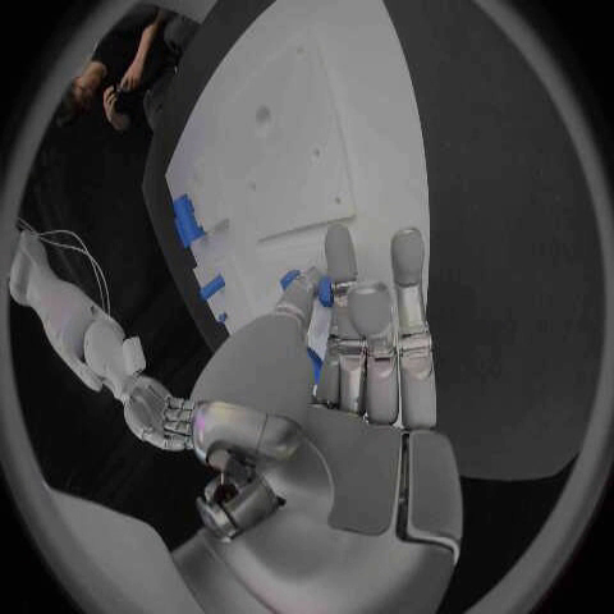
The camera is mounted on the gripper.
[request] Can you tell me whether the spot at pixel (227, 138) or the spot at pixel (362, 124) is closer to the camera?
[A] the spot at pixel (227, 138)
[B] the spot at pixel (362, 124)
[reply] [B]
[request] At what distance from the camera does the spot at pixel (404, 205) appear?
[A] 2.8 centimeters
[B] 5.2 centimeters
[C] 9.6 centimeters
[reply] [C]
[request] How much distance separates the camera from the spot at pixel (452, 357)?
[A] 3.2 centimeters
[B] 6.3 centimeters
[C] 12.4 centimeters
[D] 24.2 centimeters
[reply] [C]
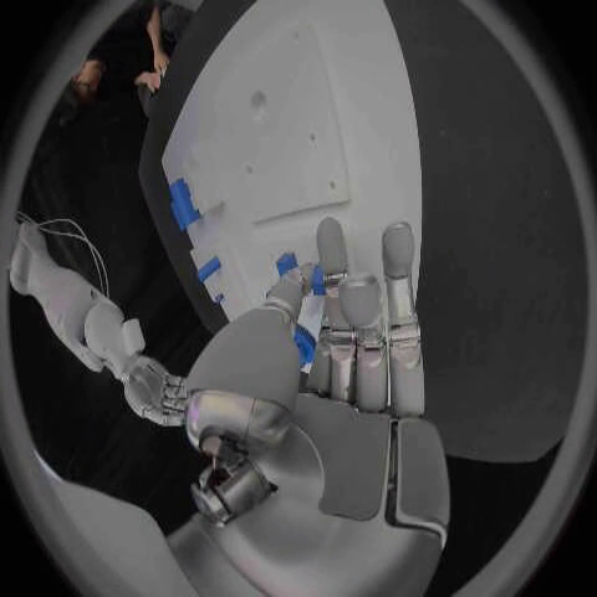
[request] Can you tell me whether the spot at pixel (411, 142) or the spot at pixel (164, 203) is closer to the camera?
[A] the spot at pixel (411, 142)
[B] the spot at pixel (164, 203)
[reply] [A]
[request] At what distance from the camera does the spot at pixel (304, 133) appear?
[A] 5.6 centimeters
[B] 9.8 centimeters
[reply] [B]
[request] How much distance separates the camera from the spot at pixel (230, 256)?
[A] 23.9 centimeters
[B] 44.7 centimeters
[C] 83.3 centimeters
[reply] [A]
